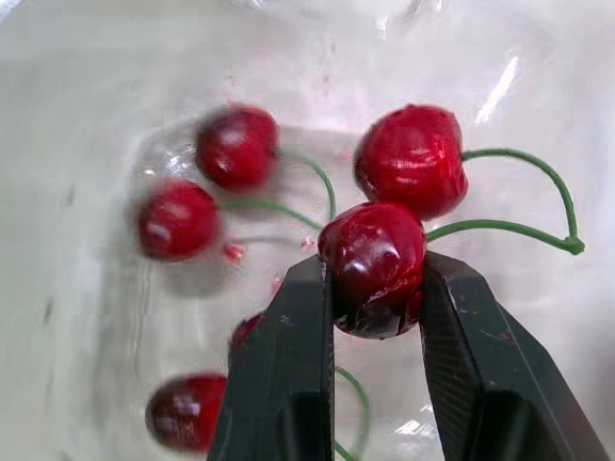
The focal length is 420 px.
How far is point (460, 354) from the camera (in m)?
0.064
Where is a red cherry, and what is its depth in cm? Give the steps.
Position in the image: (406, 160)
Opposite edges: (353, 170), (459, 156)
Size in pixels = sqrt((459 - 353)^2 + (170 - 156)^2) = 107 px
True size: about 2.5 cm
Depth = focal length * true size / size in pixels = 420 * 2.5 / 107 = 9.8 cm
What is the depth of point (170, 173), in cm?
16.1
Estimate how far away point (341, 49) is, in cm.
18.3
